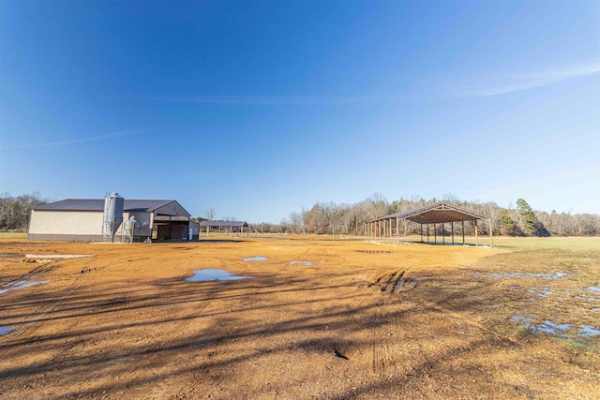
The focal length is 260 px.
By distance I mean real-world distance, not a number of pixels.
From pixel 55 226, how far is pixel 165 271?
27.6 metres

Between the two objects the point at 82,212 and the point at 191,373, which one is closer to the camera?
the point at 191,373

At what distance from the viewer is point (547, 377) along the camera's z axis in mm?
2791

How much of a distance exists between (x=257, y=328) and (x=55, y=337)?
9.44ft

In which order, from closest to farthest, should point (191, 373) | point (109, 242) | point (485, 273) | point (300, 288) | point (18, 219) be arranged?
point (191, 373) → point (300, 288) → point (485, 273) → point (109, 242) → point (18, 219)

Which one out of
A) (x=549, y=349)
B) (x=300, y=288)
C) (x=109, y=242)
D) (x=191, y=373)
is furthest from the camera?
(x=109, y=242)

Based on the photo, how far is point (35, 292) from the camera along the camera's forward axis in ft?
21.4

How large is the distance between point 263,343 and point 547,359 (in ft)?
11.6

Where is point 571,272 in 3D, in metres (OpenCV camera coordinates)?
(10.61, 2.82, 10.35)

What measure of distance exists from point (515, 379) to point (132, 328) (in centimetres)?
511

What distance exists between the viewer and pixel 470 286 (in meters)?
7.58

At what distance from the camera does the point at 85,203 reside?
99.4 ft

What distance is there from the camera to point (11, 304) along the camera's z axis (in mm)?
5465

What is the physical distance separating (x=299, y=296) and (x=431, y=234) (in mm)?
64780

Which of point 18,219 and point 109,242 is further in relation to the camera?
point 18,219

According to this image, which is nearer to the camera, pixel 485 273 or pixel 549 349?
pixel 549 349

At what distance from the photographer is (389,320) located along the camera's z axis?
463 centimetres

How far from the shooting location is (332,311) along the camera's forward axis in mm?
5141

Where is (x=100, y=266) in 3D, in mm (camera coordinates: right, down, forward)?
(-8030, 2683, 10672)

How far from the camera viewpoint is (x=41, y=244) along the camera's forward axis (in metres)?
22.2

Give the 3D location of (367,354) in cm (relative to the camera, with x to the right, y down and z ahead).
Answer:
(86, 195, 335)

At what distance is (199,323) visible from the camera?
4.43 meters

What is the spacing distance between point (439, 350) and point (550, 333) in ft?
7.13
